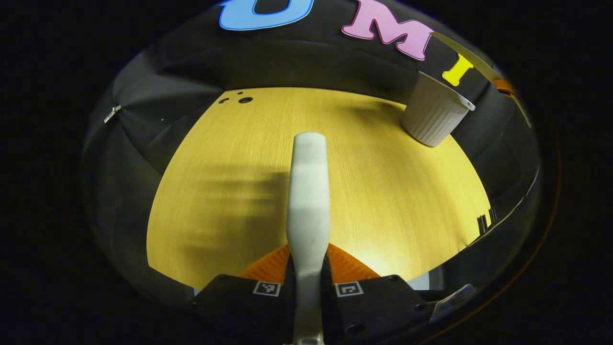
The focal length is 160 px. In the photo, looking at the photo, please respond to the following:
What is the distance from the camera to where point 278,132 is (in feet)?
1.176

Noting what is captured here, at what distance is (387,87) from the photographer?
508 mm

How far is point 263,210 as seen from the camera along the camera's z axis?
0.237m

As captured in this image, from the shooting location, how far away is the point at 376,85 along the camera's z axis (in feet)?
1.680

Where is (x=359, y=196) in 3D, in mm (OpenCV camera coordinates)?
(98, 44, 265)

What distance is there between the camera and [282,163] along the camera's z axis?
301mm

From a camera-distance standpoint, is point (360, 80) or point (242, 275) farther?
point (360, 80)

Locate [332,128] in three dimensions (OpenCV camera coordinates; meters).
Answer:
(0.069, -0.139, 0.384)

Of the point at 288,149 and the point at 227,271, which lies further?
the point at 288,149

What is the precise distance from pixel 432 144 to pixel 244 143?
56.3 centimetres

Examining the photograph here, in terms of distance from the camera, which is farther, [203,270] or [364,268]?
[203,270]

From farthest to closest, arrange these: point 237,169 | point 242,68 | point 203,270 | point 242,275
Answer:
point 242,68, point 237,169, point 203,270, point 242,275

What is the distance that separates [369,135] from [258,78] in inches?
19.44

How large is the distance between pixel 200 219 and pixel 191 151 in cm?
21.3

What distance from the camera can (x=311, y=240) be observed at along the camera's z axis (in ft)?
0.340

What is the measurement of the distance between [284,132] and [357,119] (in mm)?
232

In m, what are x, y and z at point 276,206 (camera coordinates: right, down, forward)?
(-0.049, 0.059, 0.243)

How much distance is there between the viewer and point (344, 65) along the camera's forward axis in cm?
42.2

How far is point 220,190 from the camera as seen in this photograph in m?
0.252

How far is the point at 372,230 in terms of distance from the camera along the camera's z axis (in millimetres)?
225

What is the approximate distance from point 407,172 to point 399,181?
0.048 m

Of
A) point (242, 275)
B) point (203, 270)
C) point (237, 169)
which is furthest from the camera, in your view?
point (237, 169)

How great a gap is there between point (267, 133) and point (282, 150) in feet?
0.255
